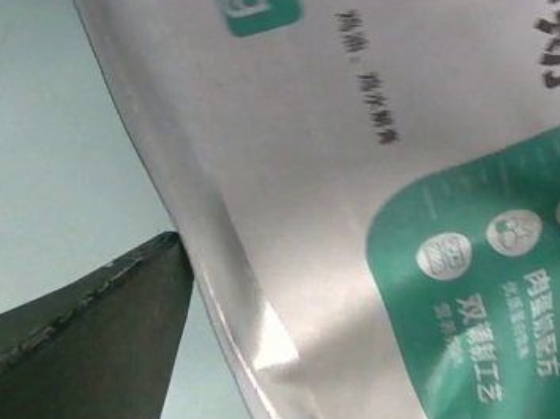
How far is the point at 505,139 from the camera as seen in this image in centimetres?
11.8

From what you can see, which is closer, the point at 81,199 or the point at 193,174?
the point at 193,174

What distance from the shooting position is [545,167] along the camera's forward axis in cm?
12.1

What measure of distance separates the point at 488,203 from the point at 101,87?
12.6 cm

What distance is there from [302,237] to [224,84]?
1.25 inches

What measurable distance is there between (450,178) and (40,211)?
0.127 metres

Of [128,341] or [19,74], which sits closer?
[128,341]

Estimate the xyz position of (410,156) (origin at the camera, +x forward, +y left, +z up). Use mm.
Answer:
(119, -23, 9)

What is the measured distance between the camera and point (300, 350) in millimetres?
137

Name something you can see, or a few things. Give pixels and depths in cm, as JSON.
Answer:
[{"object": "bag", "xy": [436, 18], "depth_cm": 10.8}]

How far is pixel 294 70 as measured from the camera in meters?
0.113

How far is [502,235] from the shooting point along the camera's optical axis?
0.408ft

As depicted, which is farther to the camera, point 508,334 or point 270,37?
point 508,334

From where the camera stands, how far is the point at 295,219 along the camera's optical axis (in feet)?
0.414

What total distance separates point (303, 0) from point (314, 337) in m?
0.065

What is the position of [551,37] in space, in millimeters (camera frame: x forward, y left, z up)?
(111, -47, 30)

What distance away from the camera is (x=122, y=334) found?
0.116 metres

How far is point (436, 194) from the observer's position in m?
0.122
